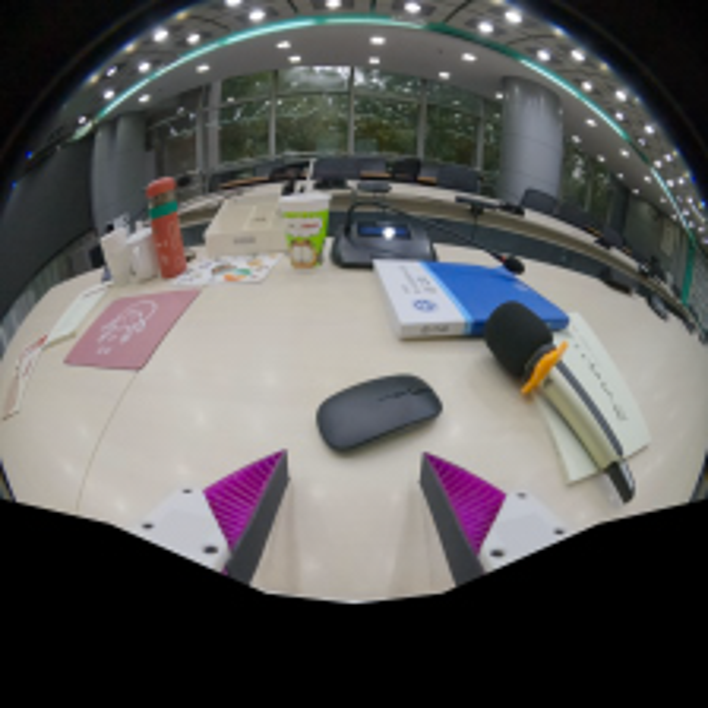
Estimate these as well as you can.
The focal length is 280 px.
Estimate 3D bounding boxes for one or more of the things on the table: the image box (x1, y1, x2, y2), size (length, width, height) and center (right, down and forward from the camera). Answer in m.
1. black computer mouse: [316, 376, 442, 452]; [0.104, 0.052, 0.023]; [0.021, 0.051, 0.234] m

